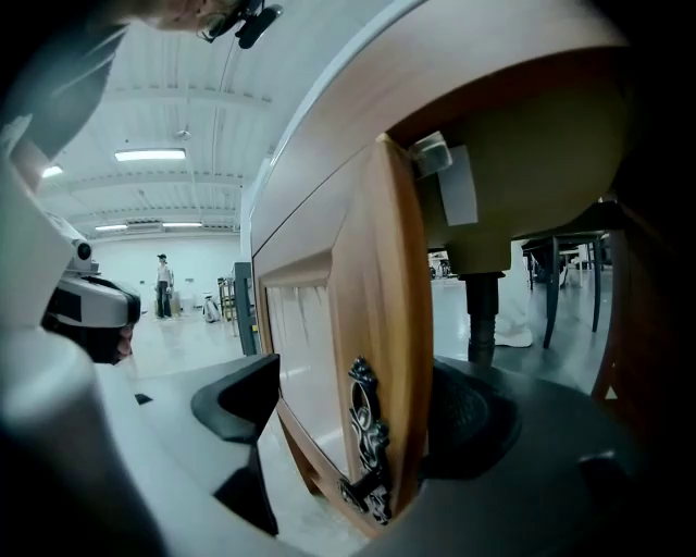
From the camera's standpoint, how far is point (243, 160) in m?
2.272

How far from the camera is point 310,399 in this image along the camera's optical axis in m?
0.132

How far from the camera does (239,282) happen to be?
77.1 centimetres

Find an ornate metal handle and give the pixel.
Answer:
(368,435)

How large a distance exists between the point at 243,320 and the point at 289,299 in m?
0.806

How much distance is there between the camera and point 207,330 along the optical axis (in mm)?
2013

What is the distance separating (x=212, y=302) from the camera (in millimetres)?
2643

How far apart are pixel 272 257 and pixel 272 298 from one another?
6.7 centimetres

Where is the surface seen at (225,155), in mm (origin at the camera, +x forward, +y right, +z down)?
(2023, -2005, -2065)

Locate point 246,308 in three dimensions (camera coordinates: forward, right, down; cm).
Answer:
(78.2, -51.6, 16.1)

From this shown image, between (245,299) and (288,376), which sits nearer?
(288,376)

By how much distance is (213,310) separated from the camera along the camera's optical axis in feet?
8.548

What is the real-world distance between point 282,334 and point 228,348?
1.740 m

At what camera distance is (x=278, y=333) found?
0.190 metres

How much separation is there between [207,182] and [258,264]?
3.757m

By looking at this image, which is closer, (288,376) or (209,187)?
(288,376)

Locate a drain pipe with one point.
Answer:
(483, 316)

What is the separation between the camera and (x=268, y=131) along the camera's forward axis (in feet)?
5.368
